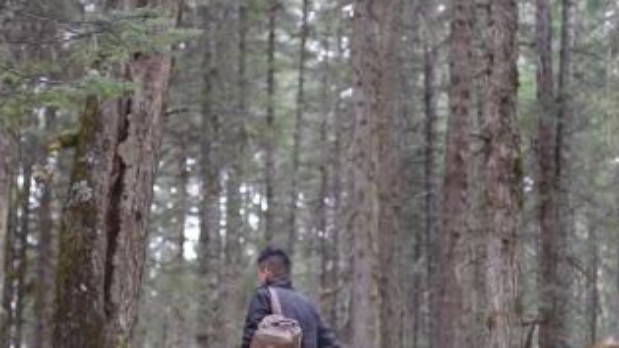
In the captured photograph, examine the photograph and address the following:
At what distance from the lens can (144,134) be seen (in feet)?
36.1

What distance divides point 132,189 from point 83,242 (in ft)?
2.17

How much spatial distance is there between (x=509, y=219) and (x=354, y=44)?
3724 mm

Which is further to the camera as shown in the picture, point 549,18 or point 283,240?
point 283,240

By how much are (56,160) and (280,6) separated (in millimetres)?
6406

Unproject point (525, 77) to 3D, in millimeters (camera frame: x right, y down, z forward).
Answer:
(5980, -2667, 34255)

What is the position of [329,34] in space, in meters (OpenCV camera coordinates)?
(0.49, -3.53, 31.17)

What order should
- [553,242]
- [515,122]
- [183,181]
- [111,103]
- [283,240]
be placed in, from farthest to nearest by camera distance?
[283,240] → [183,181] → [553,242] → [515,122] → [111,103]

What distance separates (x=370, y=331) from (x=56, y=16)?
9.82 metres

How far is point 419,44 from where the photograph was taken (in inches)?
1131

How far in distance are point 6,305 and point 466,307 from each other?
40.3 feet

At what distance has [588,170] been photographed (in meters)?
31.0

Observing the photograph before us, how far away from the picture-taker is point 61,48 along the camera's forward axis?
28.0 feet

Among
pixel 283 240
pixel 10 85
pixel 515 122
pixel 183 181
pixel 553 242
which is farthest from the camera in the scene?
pixel 283 240

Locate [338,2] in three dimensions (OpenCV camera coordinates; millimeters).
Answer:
(697, -4068, 29286)

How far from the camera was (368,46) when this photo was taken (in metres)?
17.3

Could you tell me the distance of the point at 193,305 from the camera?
3013 cm

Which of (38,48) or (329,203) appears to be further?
(329,203)

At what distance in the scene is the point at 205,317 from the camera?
81.0 ft

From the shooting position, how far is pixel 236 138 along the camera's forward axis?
24858 mm

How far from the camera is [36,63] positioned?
7.97 meters

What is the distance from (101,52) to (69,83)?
452 millimetres

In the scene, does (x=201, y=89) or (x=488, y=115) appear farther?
(x=201, y=89)
